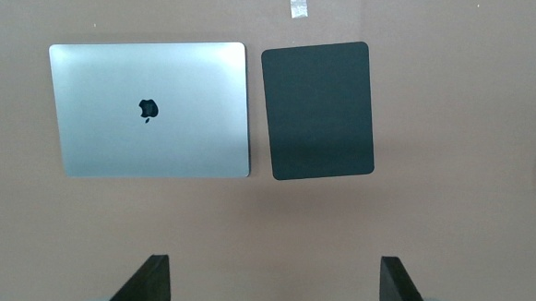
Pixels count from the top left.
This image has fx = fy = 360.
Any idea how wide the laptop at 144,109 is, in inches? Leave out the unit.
8.2

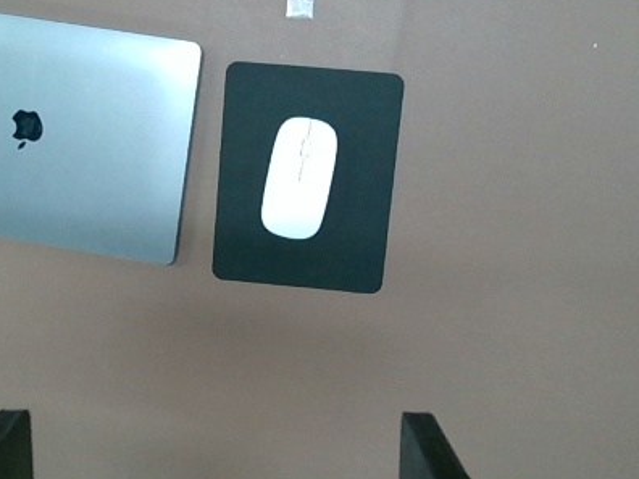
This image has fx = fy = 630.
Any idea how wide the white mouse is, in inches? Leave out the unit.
2.2

